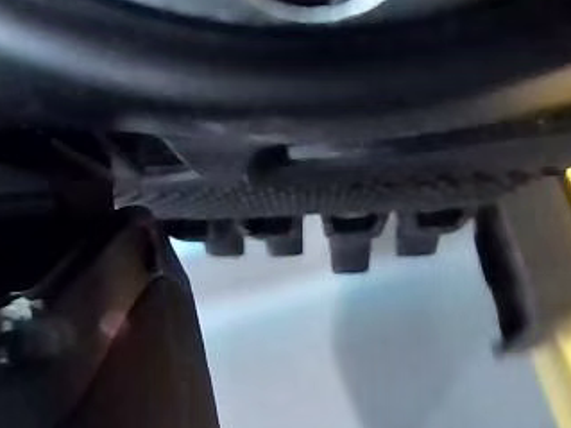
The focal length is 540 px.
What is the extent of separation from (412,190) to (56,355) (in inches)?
2.16

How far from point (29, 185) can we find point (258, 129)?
2.9 cm

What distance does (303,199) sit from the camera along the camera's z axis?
0.086 m

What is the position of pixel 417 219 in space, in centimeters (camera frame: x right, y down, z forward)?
(2.4, 0.1, 10.0)

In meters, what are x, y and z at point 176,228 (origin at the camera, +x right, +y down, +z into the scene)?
(-0.022, 0.003, 0.107)

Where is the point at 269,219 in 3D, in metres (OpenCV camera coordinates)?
(-0.003, 0.001, 0.102)

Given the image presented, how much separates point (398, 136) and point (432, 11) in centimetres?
1.4

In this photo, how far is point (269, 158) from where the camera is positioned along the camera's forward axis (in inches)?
2.90

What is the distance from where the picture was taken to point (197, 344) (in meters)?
0.081

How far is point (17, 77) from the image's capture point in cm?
5.9

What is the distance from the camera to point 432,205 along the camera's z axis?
8.7 cm

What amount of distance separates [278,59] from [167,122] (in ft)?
0.047

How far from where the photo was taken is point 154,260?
75 mm

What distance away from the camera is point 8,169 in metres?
0.066

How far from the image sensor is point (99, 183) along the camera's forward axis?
0.075 m

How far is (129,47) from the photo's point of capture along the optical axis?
57 mm

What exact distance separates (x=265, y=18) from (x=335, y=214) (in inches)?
1.64

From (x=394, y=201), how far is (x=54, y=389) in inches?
2.23
